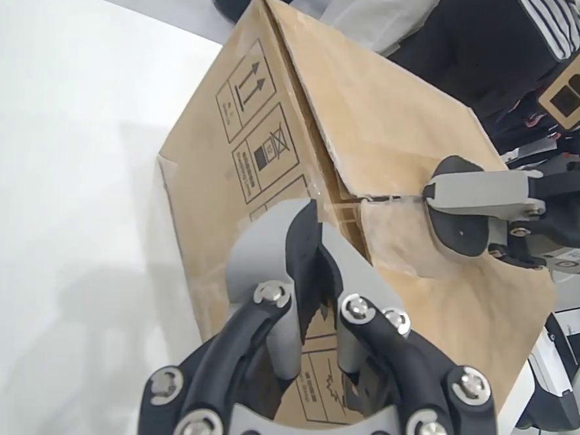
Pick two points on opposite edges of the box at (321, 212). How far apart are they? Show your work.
Actual span ≈ 31.8 cm
Edges: (171, 131), (540, 330)
Apparent span = √((540 - 171)² + (330 - 131)²) = 419 px
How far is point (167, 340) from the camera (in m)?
0.22
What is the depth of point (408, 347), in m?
0.08
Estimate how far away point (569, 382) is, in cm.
154.1
